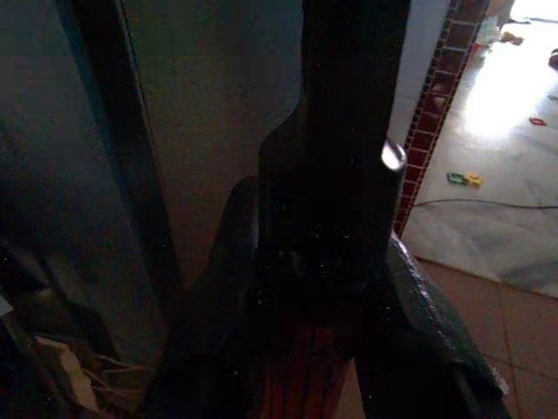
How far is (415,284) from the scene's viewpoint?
0.06 meters

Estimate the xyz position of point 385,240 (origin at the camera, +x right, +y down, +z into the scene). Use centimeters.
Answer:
(1.8, 0.6, 6.4)

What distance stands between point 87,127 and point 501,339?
105.0 centimetres

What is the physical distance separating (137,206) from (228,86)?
0.20 m

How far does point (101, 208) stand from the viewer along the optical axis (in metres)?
0.43

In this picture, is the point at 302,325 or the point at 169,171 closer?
the point at 302,325

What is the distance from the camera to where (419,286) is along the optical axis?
6.2cm

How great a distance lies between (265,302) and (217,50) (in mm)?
422

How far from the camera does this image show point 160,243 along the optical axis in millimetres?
436

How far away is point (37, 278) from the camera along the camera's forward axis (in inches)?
24.60

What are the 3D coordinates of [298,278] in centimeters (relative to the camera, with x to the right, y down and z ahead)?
(0.3, 1.3, 6.4)

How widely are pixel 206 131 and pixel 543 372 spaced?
0.98 meters

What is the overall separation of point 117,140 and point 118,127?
0.051 feet

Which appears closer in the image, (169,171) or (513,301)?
(169,171)

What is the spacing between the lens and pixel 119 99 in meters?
0.32

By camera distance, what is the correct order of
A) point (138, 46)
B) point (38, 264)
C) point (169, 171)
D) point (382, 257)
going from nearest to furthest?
point (382, 257) < point (138, 46) < point (169, 171) < point (38, 264)

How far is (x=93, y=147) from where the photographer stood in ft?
1.19

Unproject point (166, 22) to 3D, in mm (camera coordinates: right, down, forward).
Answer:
(-108, -171, 333)

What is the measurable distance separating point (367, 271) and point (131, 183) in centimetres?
36.7

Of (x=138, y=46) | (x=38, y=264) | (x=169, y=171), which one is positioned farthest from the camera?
(x=38, y=264)

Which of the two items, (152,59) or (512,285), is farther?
(512,285)

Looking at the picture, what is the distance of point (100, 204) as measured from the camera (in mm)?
423

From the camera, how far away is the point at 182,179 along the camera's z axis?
0.42m
